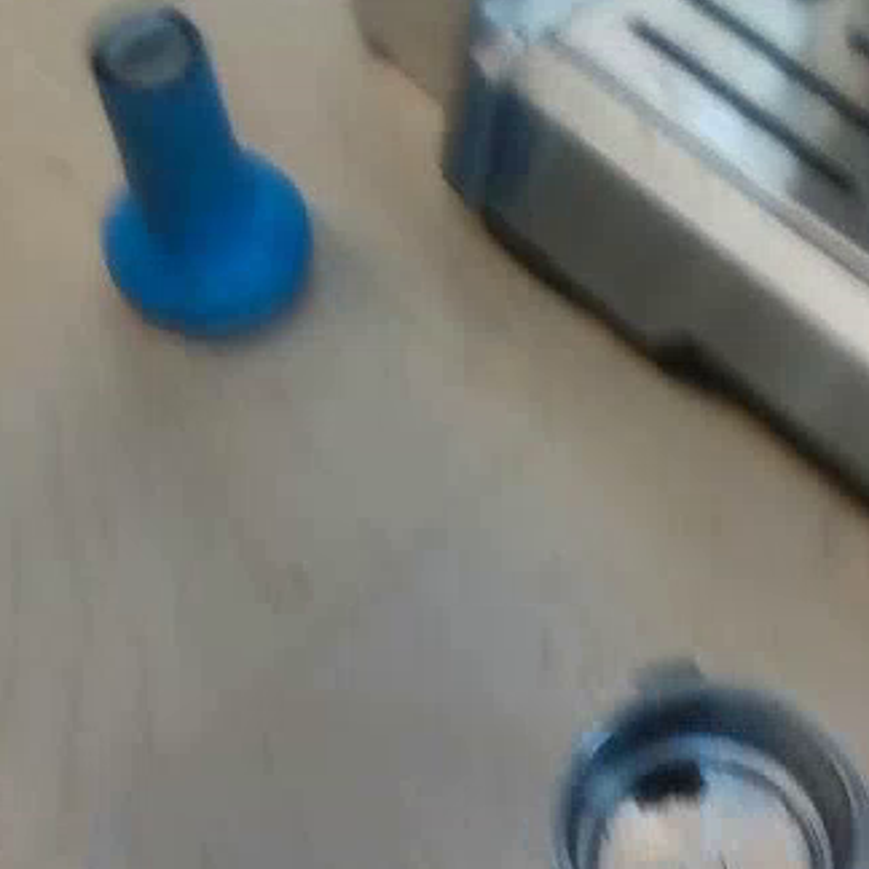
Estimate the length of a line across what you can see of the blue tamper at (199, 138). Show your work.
Physical span ≈ 7.8 cm
Opposite edges: (191, 19), (215, 340)
Span in the image = √((215 − 191)² + (340 − 19)²) = 322 px
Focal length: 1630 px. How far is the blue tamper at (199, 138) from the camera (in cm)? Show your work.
Distance = focal length × physical span / span in the image = 1630 × 7.8 / 322 = 39.5 cm
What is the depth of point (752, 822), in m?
0.340
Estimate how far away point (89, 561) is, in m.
0.375
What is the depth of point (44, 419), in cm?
39.4
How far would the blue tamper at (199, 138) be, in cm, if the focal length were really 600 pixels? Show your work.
Distance = focal length × physical span / span in the image = 600 × 7.8 / 322 = 14.5 cm
